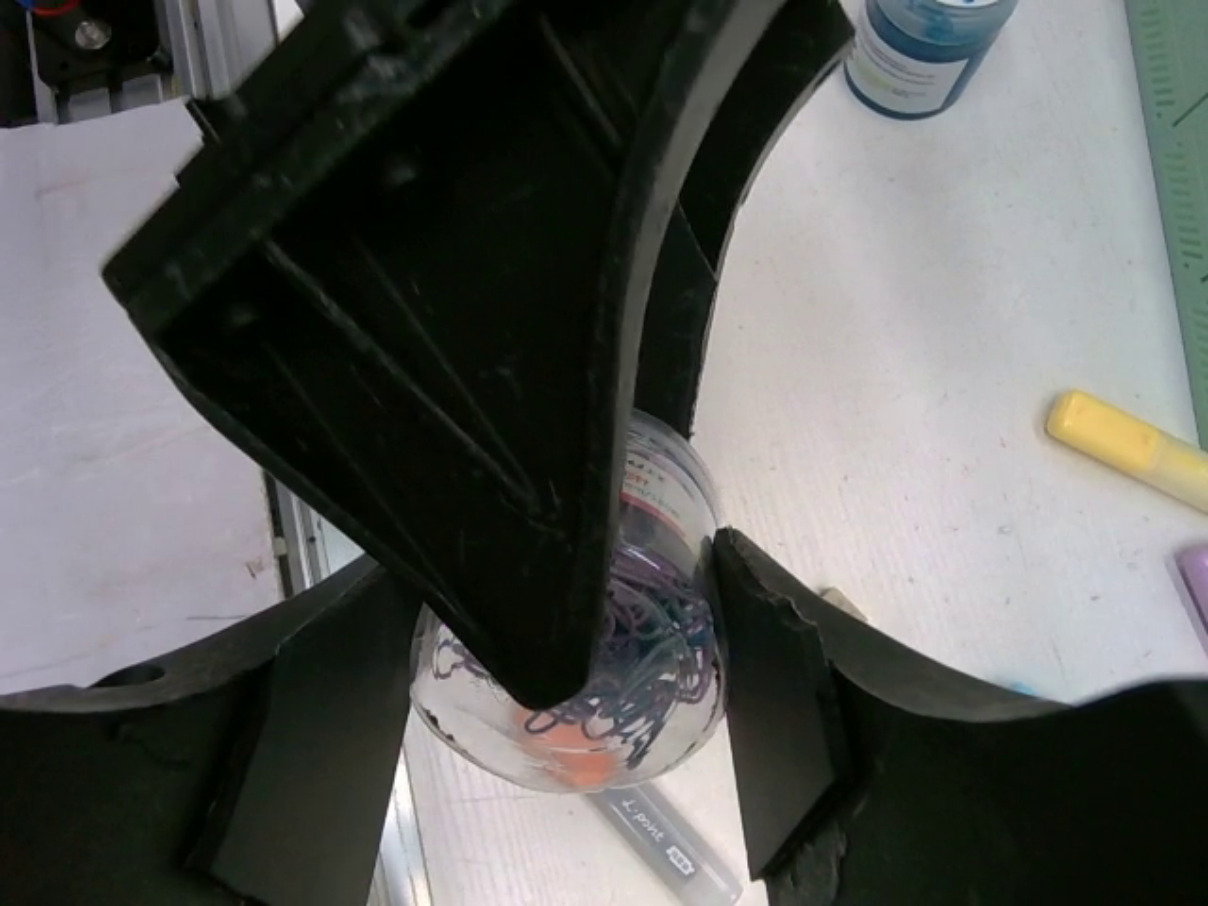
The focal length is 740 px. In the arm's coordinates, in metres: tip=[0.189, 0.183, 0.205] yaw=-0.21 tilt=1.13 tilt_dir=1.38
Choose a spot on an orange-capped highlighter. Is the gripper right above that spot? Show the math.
Orange-capped highlighter: at (1084, 423)
Where the gripper would land: (573, 546)
Offset right in the picture ≈ 0.212 m
Offset up in the picture ≈ 0.079 m
Picture right, in the arm's axes = (cos(yaw), sin(yaw)) = (cos(-0.21), sin(-0.21)) = (0.978, -0.208)
Picture up, in the arm's axes = (-sin(yaw), cos(yaw)) = (0.208, 0.978)
Move = offset right × picture right + offset up × picture up = 0.212 × (0.978, -0.208) + 0.079 × (0.208, 0.978) = (0.224, 0.033) m
Goal = tip + move = (0.189, 0.183) + (0.224, 0.033) = (0.413, 0.216) m
Length of the move = √(0.224² + 0.033²) = 0.226 m
Lined up (within 0.02 m)? 0.226 ≥ 0.02, so no
